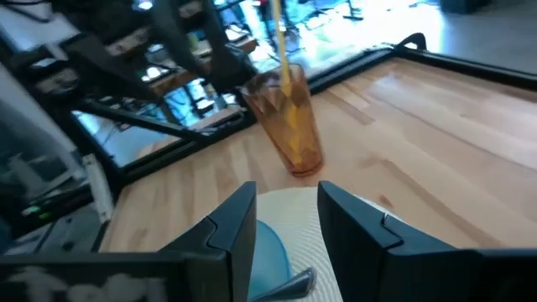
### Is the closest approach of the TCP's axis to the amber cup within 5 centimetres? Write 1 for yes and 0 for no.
1

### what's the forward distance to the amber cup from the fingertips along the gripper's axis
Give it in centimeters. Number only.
25.8

